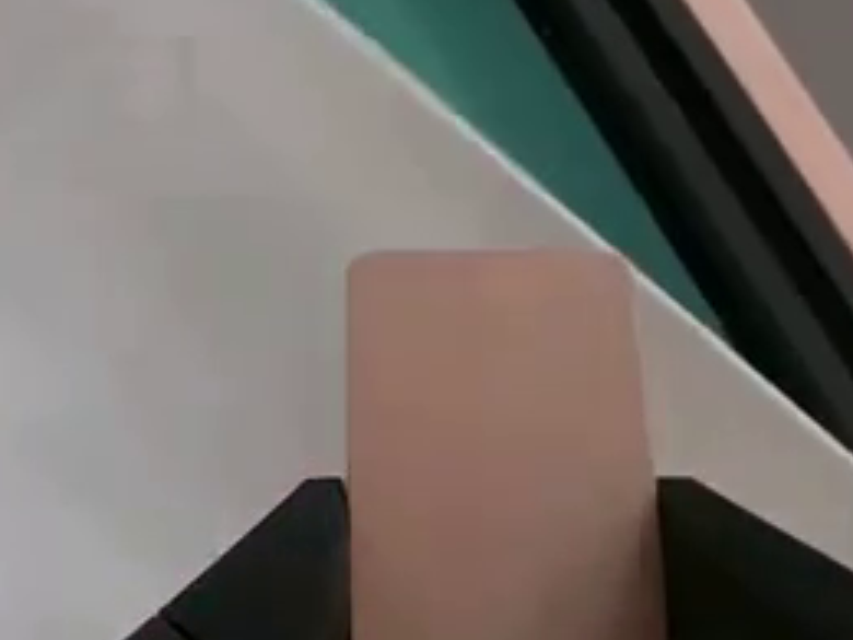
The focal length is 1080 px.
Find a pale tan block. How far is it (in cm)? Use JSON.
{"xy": [497, 457], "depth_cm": 10.6}
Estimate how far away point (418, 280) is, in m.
0.114
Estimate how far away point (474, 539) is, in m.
0.103
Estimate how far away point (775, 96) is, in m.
0.198
